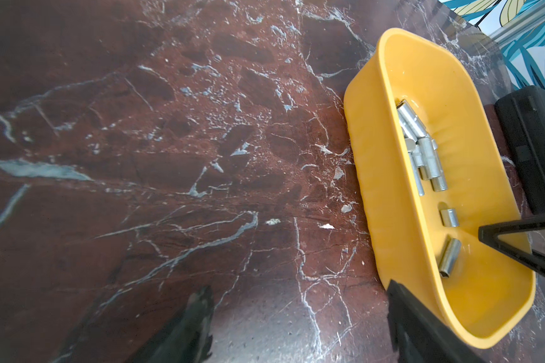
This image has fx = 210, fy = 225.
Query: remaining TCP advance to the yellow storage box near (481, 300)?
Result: 6.4 centimetres from the fingertips.
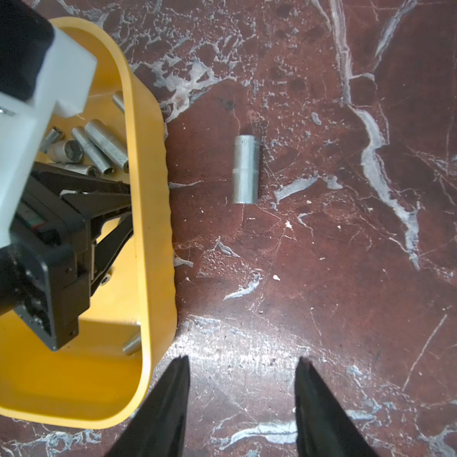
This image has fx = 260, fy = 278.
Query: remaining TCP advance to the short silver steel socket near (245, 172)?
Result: 12.1 centimetres from the fingertips.
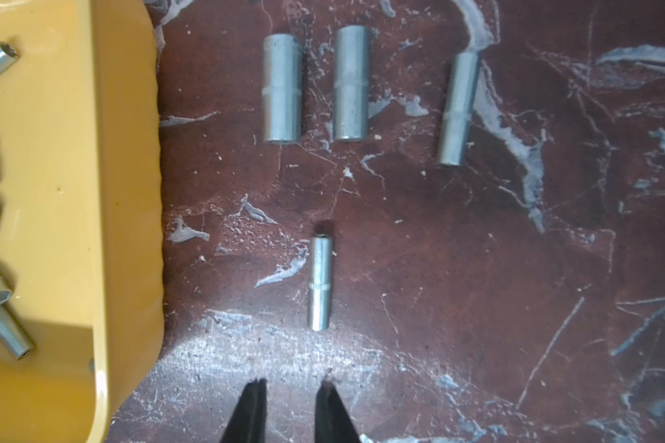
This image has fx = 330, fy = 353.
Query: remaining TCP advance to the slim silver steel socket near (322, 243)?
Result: 8.3 centimetres from the fingertips.
